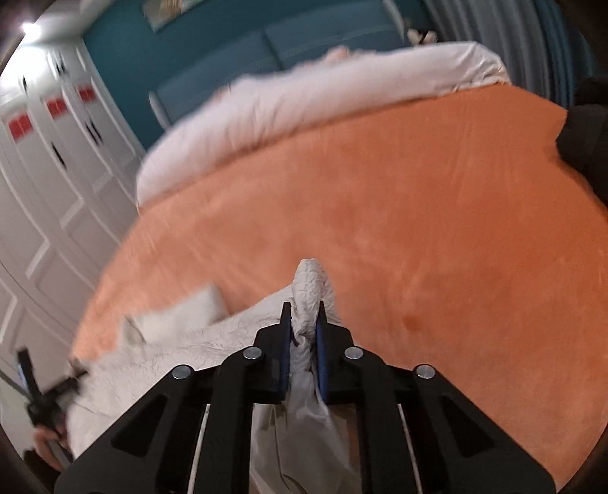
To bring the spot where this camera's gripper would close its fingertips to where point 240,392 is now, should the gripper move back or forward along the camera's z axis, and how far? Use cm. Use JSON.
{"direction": "back", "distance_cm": 7.0}

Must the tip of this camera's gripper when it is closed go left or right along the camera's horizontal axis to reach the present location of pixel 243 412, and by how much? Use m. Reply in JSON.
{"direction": "left", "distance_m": 0.018}

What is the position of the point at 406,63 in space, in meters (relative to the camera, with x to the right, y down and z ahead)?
(0.332, -0.594, 0.524)

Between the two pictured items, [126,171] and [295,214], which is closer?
[295,214]

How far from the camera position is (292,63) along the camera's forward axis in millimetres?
1192

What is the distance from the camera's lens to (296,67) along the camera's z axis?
111.6cm

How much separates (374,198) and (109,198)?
1777mm

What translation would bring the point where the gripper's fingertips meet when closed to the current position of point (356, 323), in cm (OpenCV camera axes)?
(4.7, 3.3, 7.2)

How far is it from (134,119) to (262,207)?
6.572 ft

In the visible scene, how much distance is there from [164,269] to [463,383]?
512mm

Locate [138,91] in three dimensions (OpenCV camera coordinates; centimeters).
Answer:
(-134.4, -127.6, 121.8)

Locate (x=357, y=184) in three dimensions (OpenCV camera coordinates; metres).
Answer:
(0.086, -0.101, 0.355)

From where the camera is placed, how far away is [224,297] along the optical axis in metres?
0.294

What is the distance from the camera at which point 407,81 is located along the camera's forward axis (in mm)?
542

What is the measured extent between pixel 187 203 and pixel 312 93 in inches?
20.04

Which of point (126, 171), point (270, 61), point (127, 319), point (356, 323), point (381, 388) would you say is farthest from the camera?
point (126, 171)

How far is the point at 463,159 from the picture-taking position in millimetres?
299

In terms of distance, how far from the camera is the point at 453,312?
16.6 centimetres

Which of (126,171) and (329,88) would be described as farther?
(126,171)

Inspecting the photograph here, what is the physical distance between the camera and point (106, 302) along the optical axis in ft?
1.489

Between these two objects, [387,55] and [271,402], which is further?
[387,55]

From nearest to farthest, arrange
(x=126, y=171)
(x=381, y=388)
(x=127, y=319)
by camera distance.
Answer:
(x=381, y=388), (x=127, y=319), (x=126, y=171)

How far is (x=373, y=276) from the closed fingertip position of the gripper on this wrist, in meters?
0.123

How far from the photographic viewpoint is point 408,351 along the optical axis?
0.163 m

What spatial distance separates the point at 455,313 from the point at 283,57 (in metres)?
1.672

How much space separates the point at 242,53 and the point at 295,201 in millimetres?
1497

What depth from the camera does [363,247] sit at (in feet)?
0.854
